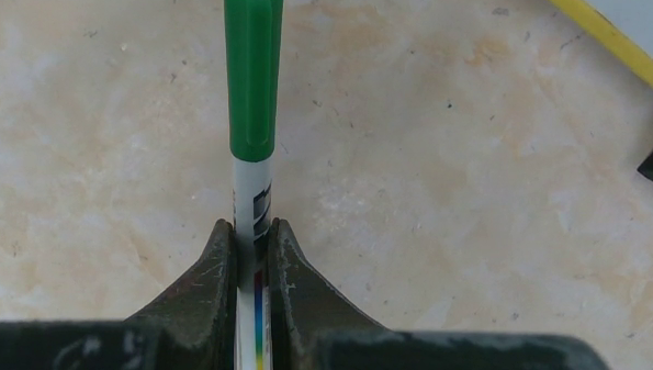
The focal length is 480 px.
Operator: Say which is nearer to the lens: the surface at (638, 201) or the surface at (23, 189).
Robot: the surface at (23, 189)
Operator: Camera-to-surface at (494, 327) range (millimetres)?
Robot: approx. 202 mm
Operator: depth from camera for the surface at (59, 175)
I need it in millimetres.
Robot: approx. 161 mm
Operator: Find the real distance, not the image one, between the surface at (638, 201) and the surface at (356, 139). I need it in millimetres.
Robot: approx. 114 mm
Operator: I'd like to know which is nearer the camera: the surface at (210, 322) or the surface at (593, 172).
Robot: the surface at (210, 322)
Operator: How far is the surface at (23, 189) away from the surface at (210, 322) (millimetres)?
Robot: approx. 130 mm
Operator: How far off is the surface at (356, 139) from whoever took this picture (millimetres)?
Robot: approx. 174 mm
